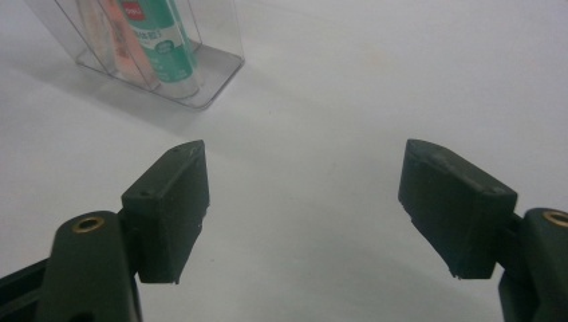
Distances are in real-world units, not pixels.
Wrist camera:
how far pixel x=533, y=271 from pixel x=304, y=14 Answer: Estimated: 0.246m.
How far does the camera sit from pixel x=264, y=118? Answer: The depth is 0.190m.
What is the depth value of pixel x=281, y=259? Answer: Roughly 0.143m.
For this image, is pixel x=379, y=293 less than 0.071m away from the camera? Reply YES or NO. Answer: NO
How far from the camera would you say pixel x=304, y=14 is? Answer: Estimated at 0.250m.
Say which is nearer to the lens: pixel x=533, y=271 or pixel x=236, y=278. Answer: Pixel x=533, y=271 is closer.
